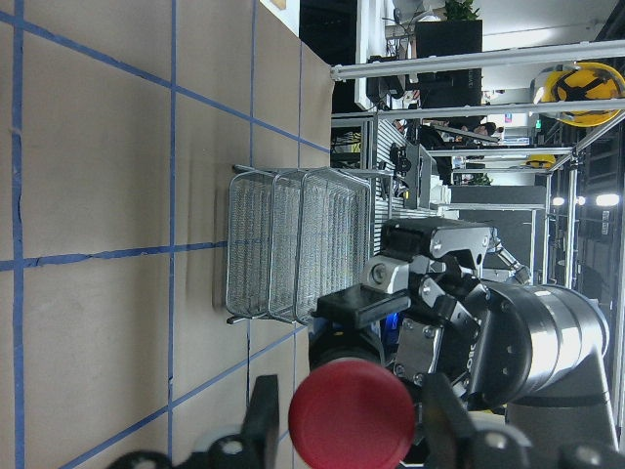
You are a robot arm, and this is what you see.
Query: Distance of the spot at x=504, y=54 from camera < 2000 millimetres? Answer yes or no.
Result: Yes
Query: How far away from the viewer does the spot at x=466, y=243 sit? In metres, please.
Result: 0.228 metres
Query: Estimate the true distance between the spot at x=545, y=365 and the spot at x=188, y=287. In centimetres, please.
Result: 56.7 centimetres
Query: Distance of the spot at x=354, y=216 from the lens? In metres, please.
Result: 1.002 metres
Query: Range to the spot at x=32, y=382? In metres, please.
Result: 0.473 metres
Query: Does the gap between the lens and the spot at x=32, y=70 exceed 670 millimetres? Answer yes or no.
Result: No
